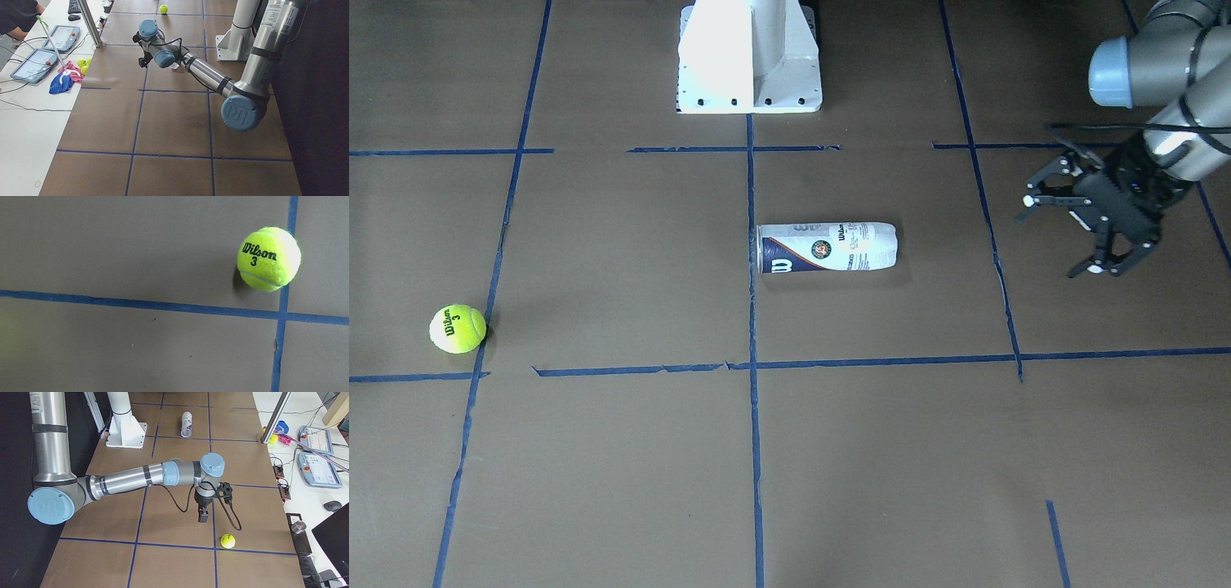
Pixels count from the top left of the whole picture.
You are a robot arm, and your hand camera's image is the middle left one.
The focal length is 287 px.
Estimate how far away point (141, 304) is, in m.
0.36
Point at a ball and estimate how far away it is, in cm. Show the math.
Pixel: (268, 259)
Opposite edges: (239, 271), (298, 246)
Apparent size = √((298 - 239)² + (271 - 246)²) = 64 px
True size ≈ 6.5 cm
Distance from the camera = focal length · true size / apparent size = 287 · 6.5 / 64 = 29.1 cm
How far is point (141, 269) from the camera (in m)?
0.35
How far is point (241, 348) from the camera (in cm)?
36.0
